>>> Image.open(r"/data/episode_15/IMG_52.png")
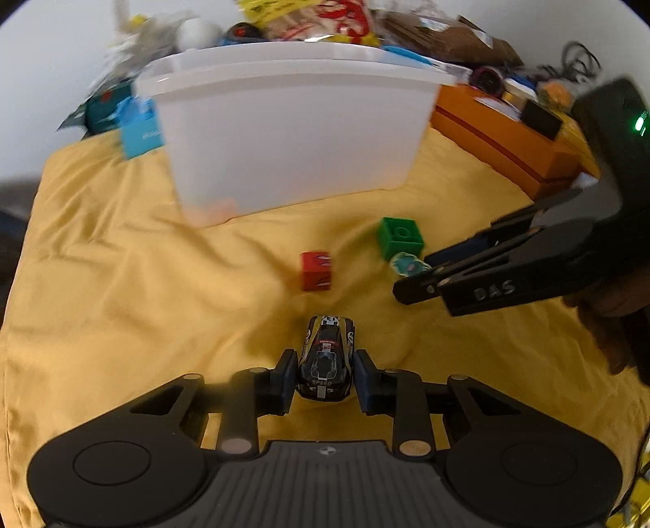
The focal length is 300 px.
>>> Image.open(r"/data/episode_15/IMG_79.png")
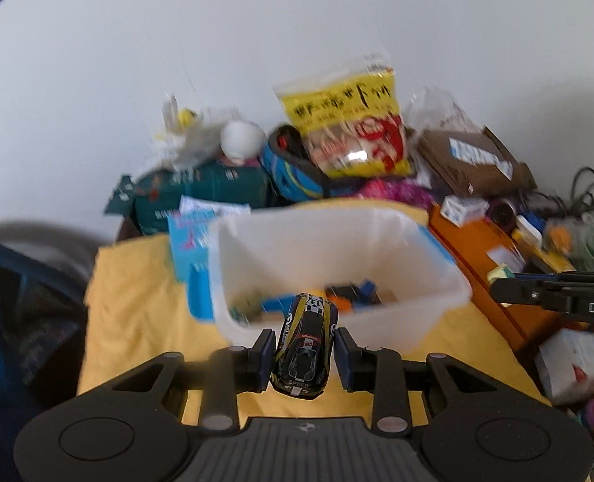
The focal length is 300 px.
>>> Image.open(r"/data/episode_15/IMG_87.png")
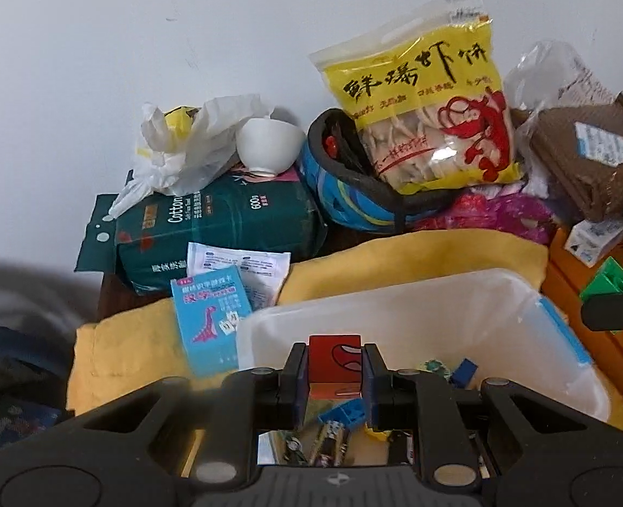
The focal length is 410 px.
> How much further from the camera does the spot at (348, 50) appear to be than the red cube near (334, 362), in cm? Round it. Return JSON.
{"estimate_cm": 41}
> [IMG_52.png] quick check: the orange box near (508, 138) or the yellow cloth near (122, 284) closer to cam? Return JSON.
{"estimate": "yellow cloth"}
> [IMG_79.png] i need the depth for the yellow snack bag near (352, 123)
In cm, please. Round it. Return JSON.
{"estimate_cm": 59}
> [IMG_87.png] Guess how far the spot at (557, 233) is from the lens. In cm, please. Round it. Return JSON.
{"estimate_cm": 50}
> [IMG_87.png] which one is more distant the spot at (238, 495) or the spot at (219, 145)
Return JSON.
{"estimate": "spot at (219, 145)"}
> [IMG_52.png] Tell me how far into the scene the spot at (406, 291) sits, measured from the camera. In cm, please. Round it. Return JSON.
{"estimate_cm": 19}
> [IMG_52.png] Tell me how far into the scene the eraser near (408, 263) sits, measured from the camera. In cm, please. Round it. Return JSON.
{"estimate_cm": 22}
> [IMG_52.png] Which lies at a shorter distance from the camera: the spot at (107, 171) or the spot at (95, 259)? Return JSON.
{"estimate": "spot at (95, 259)"}
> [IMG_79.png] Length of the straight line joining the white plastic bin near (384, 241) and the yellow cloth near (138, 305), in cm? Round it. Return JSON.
{"estimate_cm": 37}
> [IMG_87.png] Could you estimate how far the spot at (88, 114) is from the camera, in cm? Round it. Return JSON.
{"estimate_cm": 54}
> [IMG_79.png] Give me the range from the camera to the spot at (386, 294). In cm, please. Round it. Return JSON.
{"estimate_cm": 43}
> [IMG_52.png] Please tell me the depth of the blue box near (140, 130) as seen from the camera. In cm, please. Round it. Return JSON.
{"estimate_cm": 31}
